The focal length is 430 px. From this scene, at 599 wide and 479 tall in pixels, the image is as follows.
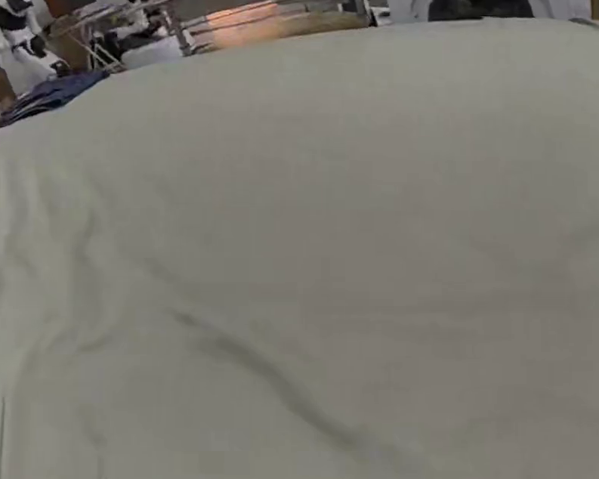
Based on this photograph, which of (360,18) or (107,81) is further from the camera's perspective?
(360,18)

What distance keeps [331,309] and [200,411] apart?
0.309 feet

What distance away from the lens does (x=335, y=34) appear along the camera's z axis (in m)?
0.883

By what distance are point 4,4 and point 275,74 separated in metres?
3.598

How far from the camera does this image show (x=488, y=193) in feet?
1.034

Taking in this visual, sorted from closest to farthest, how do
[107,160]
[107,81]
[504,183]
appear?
[504,183] → [107,160] → [107,81]

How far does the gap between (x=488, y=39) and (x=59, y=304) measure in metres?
0.783

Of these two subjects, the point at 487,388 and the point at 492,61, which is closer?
the point at 487,388

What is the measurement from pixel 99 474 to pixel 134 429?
0.101ft

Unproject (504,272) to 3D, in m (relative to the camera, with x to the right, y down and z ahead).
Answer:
(0.127, 0.016, 0.250)

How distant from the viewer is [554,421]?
169 millimetres

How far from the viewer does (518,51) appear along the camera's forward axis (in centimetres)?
61.1

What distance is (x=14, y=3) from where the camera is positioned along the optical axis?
2.808 metres

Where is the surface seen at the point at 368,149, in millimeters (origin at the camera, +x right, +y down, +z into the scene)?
(66, -84, 400)

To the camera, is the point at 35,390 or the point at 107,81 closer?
the point at 35,390

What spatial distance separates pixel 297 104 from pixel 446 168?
0.245 meters

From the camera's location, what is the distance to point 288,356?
0.224 meters

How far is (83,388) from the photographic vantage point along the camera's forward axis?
22.4 centimetres

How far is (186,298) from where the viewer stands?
0.901 feet

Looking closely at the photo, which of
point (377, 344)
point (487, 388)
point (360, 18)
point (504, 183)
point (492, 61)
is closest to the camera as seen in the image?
point (487, 388)

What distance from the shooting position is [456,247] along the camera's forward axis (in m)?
0.273

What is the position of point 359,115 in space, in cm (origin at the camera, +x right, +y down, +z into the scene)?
(6.9, -13.6, 46.9)

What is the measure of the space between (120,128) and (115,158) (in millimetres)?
135
